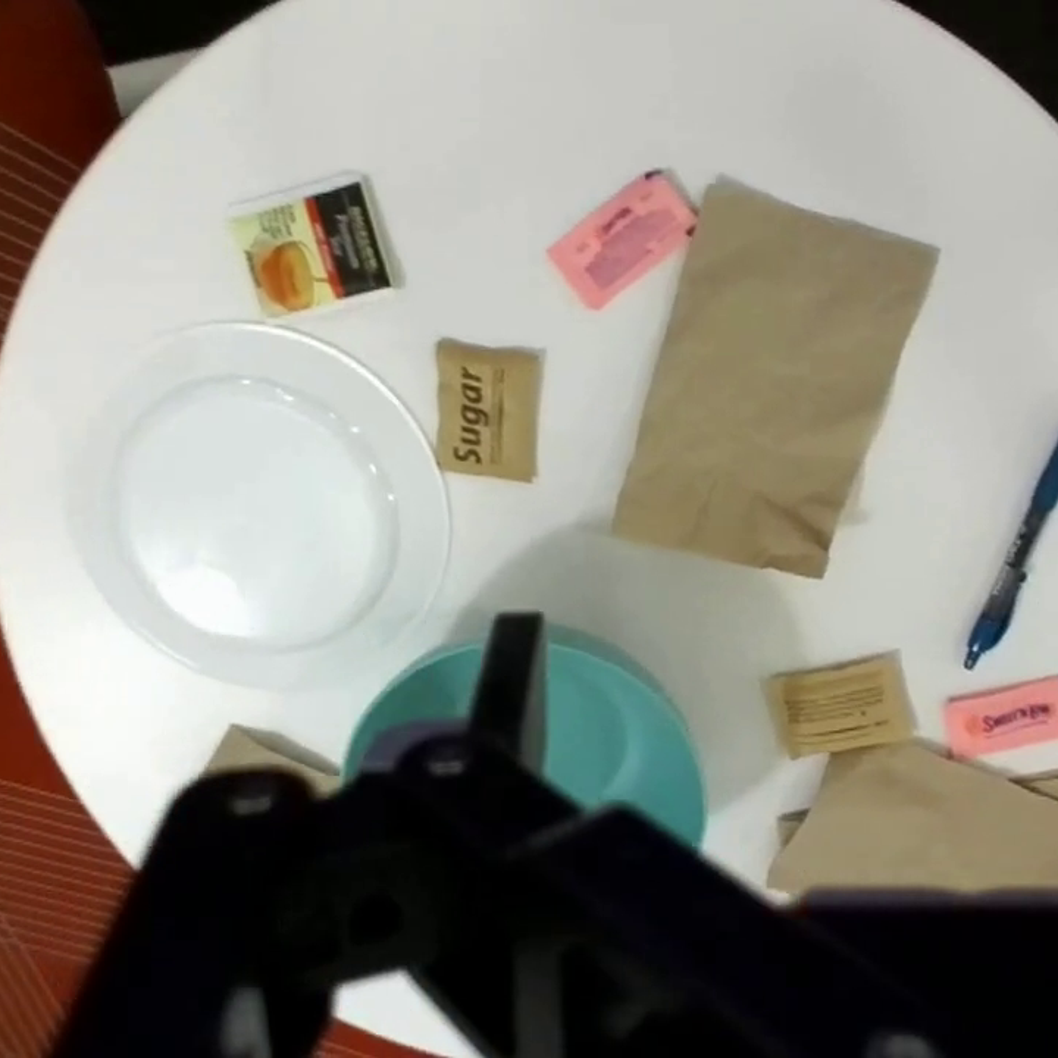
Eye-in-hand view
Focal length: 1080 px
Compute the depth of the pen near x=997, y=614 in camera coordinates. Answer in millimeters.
516
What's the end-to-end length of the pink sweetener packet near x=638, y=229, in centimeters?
6.2
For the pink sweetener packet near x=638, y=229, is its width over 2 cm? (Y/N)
Y.
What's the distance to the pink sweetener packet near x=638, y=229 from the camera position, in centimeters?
47.0
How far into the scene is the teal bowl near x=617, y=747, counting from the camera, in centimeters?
54.3
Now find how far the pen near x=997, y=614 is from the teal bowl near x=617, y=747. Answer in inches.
7.7
